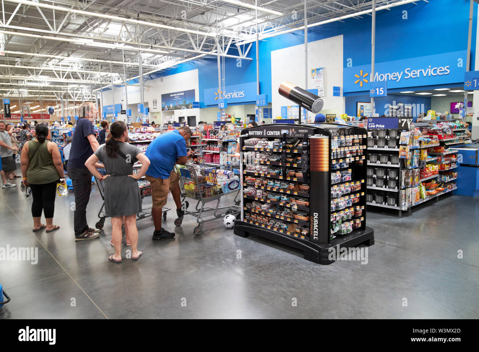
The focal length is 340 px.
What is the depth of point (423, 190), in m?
6.586
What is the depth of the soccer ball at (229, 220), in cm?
562.1
